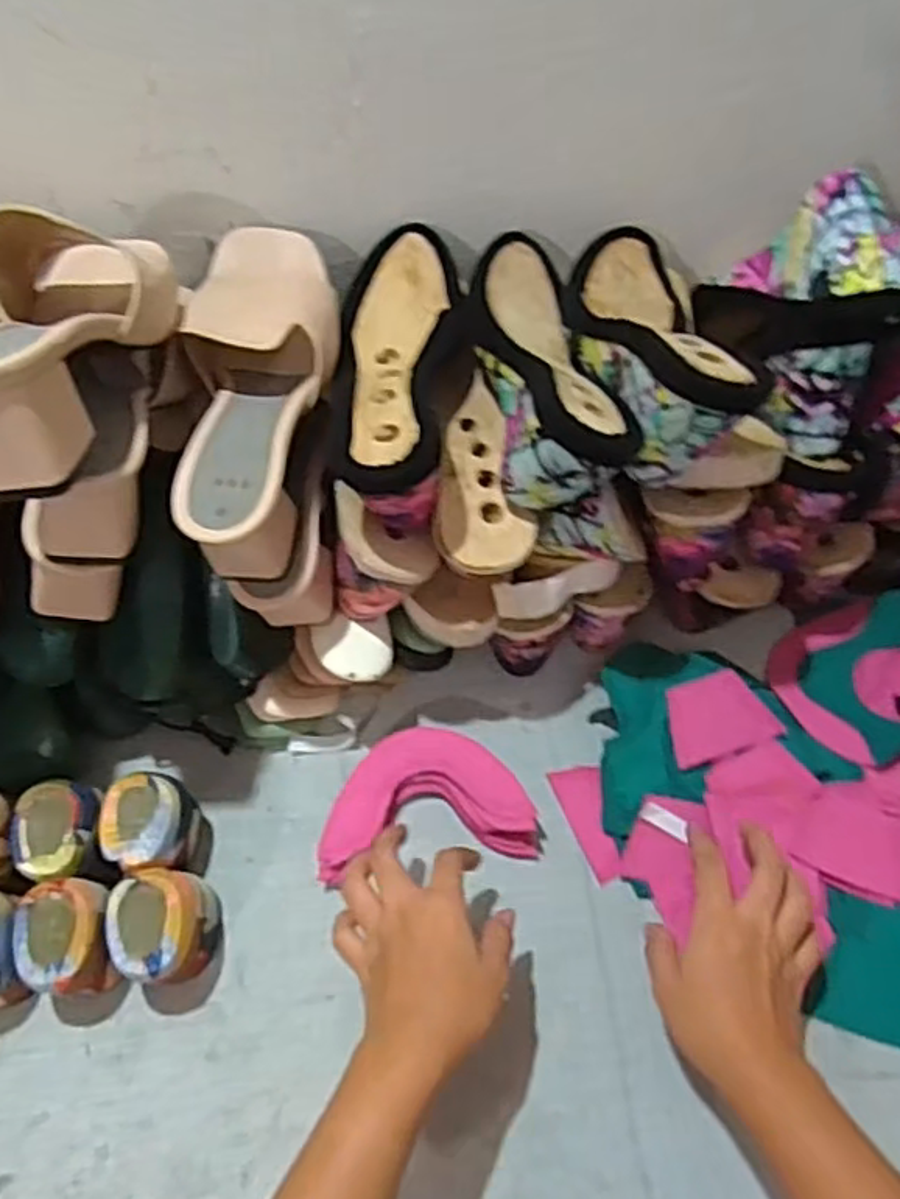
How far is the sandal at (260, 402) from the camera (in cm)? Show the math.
Edges: (265, 227), (245, 581)
Actual span: about 21.5 cm
Apparent span = sqrt((265 - 245)^2 + (581 - 227)^2) = 355 px
Focal length: about 910 px
Depth = focal length * actual span / apparent span = 910 * 21.5 / 355 = 55.1 cm
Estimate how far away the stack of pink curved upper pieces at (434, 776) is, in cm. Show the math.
Edges: (318, 846), (537, 815)
Actual span: about 14.9 cm
Apparent span = sqrt((537 - 318)^2 + (846 - 815)^2) = 221 px
Depth = focal length * actual span / apparent span = 910 * 14.9 / 221 = 61.4 cm
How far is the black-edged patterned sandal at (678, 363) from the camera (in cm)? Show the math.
Edges: (575, 265), (721, 437)
Actual span: about 13.9 cm
Apparent span = sqrt((721 - 575)^2 + (437 - 265)^2) = 226 px
Depth = focal length * actual span / apparent span = 910 * 13.9 / 226 = 56.0 cm
